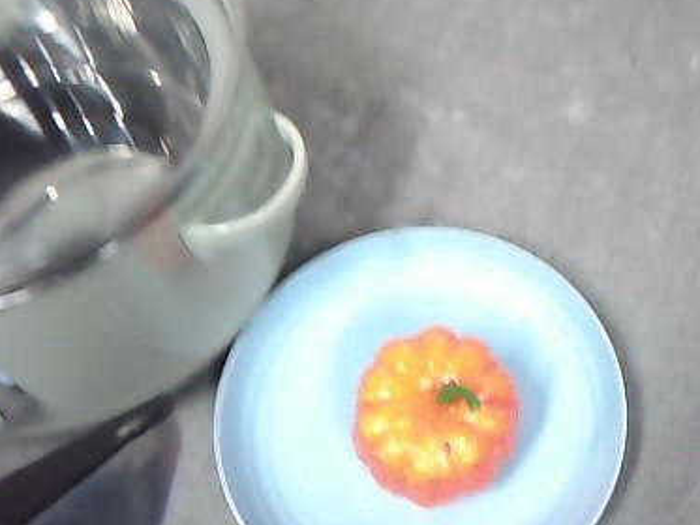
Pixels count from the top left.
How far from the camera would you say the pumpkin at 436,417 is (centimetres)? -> About 37.1 centimetres from the camera.
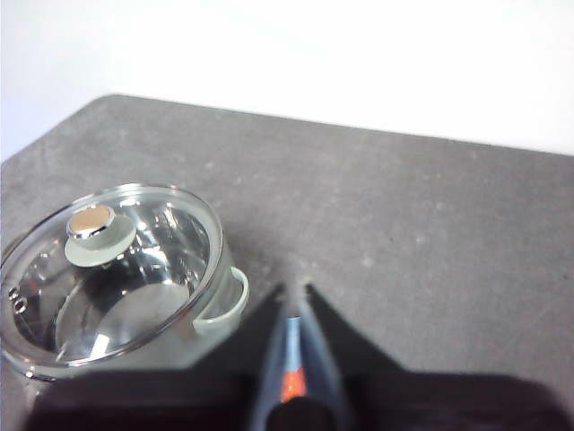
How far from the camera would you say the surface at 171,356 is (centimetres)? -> About 38.2 centimetres from the camera.
